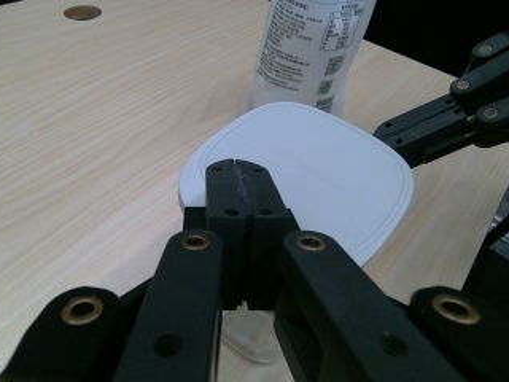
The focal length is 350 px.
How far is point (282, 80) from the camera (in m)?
0.275
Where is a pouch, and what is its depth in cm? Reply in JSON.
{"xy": [307, 48], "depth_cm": 25.1}
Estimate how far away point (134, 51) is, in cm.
40.5
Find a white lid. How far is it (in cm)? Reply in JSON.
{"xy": [320, 175], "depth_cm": 12.0}
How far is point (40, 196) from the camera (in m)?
0.258
